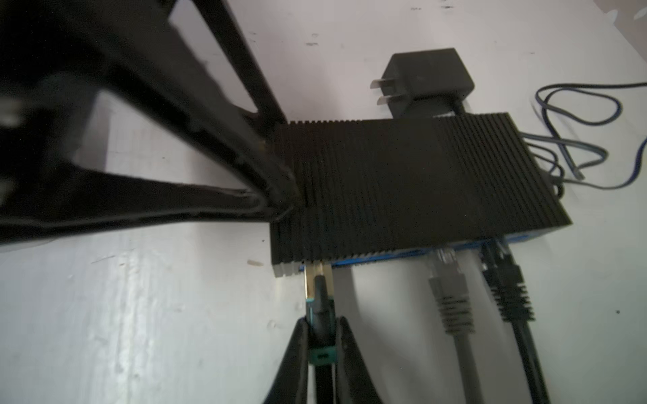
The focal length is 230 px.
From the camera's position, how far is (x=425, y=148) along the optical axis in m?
0.123

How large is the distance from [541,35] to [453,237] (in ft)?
0.882

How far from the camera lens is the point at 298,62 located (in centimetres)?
17.0

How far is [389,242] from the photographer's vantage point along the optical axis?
100 mm

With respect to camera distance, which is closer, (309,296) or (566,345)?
(309,296)

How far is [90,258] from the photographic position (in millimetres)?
107

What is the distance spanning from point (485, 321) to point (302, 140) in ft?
0.432

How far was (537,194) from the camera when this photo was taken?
12.1cm

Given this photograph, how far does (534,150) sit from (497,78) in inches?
2.69

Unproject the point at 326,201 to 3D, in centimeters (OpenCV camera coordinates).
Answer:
(0.2, 0.1, 10.3)

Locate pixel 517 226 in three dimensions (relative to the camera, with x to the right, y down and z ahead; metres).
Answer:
(0.097, 0.013, 0.113)

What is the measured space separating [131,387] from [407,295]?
0.129 meters

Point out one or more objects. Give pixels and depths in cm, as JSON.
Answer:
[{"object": "grey plug", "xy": [450, 290], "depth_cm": 10.0}, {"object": "black plug", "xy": [509, 286], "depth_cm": 11.0}]

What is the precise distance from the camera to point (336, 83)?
6.58 inches

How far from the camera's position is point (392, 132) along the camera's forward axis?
12.4cm

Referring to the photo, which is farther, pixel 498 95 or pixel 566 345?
pixel 498 95

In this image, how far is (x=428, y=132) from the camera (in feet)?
0.419

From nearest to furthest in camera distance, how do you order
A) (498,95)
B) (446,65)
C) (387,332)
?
(387,332)
(446,65)
(498,95)
